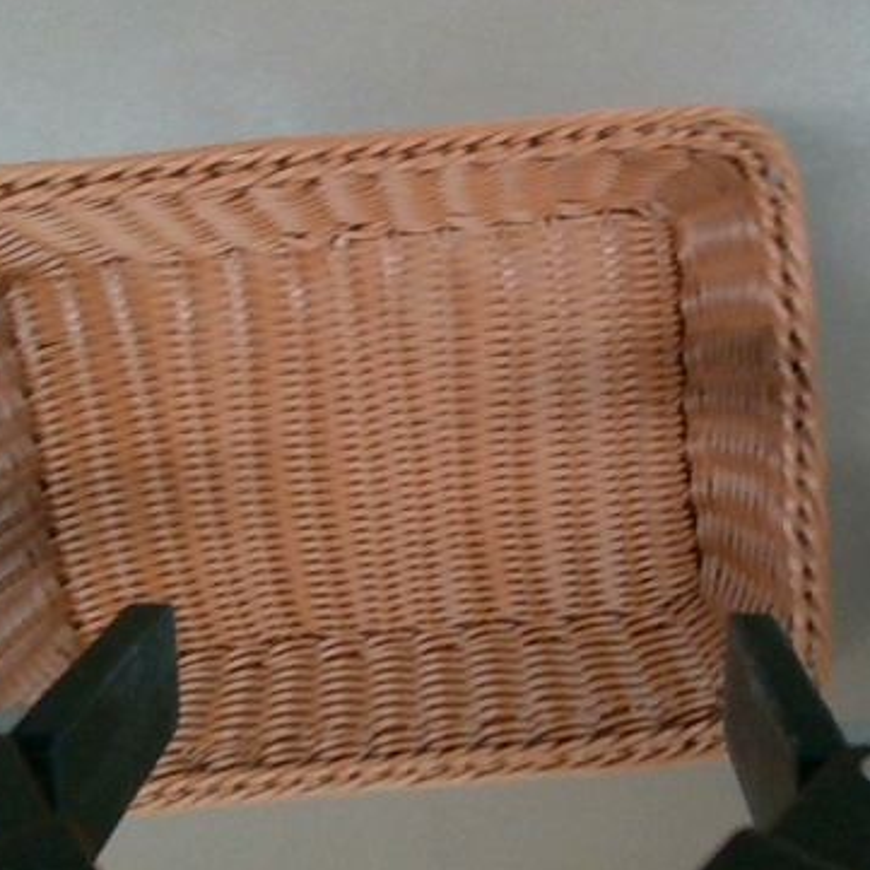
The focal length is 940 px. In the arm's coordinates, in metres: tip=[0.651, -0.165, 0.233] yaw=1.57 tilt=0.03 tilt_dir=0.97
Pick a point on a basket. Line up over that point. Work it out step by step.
Basket: pixel (442, 413)
Where the gripper would land: (473, 400)
Error right in the image ≈ -0.013 m
Error up in the image ≈ -0.005 m
Image right, in the arm's axes = (cos(yaw), sin(yaw)) = (cos(1.57), sin(1.57)) = (0.001, 1.000)
Image up, in the arm's axes = (-sin(yaw), cos(yaw)) = (-1.000, 0.001)
Move = error right · image right + error up · image up = -0.013 · (0.001, 1.000) + (-0.005) · (-1.000, 0.001) = (0.005, -0.013) m
New position = tip + move = (0.651, -0.165) + (0.005, -0.013) = (0.656, -0.178) m
Distance to move = √(0.005² + (-0.013)²) = 0.014 m
Already lined up (within 0.02 m)? 0.014 < 0.02, so yes
